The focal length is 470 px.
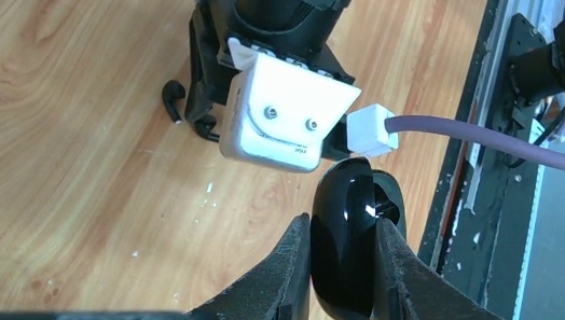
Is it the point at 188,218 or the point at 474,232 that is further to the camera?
the point at 474,232

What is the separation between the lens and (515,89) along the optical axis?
557 mm

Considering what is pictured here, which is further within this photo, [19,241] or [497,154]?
[497,154]

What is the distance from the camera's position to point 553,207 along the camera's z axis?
56.4 cm

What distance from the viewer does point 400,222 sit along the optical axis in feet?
0.479

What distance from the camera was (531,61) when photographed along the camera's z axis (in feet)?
1.760

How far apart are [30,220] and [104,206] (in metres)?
0.042

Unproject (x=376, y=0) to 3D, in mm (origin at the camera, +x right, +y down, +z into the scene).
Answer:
(100, -169, 488)

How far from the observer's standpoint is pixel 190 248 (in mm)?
350

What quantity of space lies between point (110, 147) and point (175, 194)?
5.4cm

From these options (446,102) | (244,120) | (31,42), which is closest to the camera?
(244,120)

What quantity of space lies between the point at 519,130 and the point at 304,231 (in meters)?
0.515

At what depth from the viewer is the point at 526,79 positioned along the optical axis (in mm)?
542

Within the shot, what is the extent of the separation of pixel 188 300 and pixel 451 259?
27.2 cm

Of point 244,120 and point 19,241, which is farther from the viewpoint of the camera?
point 19,241

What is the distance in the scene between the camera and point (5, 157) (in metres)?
0.311

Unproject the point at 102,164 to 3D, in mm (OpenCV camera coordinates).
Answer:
(-120, 3, 335)

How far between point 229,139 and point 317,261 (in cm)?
8.8

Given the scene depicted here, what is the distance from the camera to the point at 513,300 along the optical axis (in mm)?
494

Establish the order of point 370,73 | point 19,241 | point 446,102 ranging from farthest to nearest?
point 446,102, point 370,73, point 19,241

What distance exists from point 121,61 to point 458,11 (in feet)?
1.312

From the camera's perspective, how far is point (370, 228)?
134mm

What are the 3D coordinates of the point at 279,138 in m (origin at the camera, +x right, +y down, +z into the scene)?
(-0.001, -0.009, 0.201)
